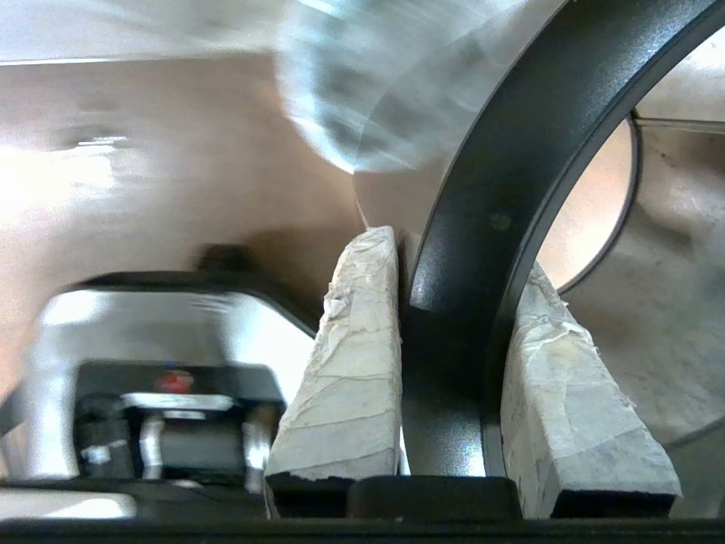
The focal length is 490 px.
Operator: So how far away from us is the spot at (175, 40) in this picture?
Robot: About 752 millimetres from the camera.
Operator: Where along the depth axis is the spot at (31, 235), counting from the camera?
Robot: Looks like 867 millimetres.
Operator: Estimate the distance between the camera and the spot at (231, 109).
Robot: 770 millimetres from the camera.
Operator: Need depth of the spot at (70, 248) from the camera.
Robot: 864 millimetres.
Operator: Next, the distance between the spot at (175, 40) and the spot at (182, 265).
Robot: About 350 millimetres, straight-line.
